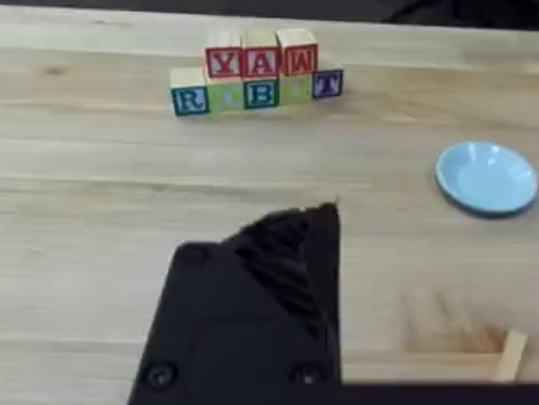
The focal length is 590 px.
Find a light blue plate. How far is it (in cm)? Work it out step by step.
Position in the image: (484, 175)
Endpoints: (436, 178), (536, 178)
Size in the image = 536 - 436 = 100 px
Real size ≈ 7.9 cm
Depth = focal length · real size / size in the image = 590 · 7.9 / 100 = 46.6 cm
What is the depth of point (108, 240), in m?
0.410
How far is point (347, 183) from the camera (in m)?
0.466
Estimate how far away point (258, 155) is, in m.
0.484
